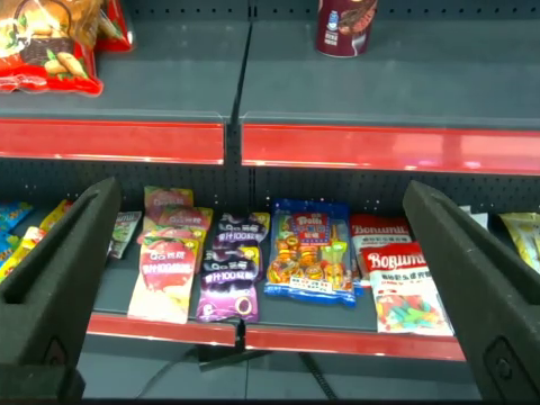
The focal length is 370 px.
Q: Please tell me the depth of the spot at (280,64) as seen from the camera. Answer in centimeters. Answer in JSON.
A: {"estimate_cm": 44.5}
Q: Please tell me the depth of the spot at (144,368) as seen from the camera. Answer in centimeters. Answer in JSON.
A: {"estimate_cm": 92.9}
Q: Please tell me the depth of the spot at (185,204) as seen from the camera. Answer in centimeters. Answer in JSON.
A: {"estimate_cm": 76.9}
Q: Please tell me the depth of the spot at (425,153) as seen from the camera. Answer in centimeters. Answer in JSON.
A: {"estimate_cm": 35.4}
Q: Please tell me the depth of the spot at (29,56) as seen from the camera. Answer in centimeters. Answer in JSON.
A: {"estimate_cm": 38.0}
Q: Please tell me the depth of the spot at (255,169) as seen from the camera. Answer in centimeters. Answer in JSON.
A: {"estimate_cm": 74.4}
